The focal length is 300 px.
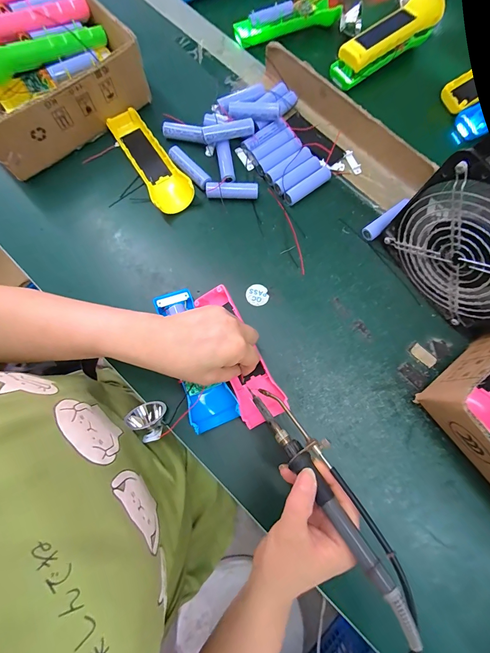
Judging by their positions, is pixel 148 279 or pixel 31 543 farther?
pixel 148 279

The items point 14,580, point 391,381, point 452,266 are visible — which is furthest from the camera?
point 391,381

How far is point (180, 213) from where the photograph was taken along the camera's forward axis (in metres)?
0.384

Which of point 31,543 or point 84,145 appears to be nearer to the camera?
point 31,543

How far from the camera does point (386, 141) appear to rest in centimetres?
36.8

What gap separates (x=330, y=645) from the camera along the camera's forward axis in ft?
2.802

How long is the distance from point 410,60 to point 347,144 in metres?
0.620

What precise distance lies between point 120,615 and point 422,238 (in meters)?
0.389

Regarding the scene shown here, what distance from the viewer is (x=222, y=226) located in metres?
0.384

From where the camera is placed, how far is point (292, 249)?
0.376 m

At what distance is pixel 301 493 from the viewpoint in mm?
233

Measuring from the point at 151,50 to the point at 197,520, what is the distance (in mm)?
672

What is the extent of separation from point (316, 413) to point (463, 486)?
17.3 centimetres

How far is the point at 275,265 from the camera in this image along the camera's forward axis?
1.213 feet

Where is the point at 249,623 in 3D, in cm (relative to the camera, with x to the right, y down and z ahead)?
(0.4, 22.6, 22.5)

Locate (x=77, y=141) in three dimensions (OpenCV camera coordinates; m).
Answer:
(-0.216, -0.239, 0.389)

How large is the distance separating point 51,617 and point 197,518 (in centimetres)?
22.9

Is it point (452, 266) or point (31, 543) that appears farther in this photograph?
point (452, 266)

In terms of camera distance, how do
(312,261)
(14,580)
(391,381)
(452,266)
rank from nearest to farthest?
(14,580), (452,266), (391,381), (312,261)

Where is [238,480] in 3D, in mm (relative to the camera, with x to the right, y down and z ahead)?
(-7, 163, 315)

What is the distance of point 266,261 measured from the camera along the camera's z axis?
370mm

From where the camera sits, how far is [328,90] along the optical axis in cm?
37.1

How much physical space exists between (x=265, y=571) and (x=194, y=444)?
0.443 ft
